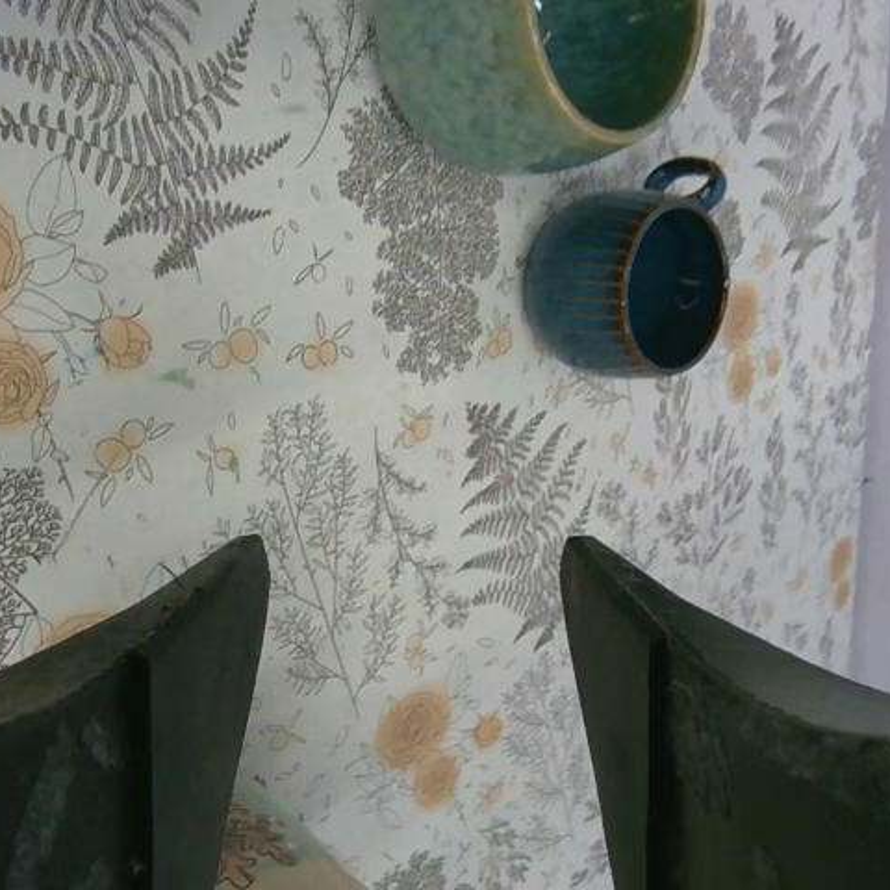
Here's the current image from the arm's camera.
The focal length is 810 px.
(1) Does the mug at <625, 264> measure less than 190 millimetres from side to side?
Solution: yep
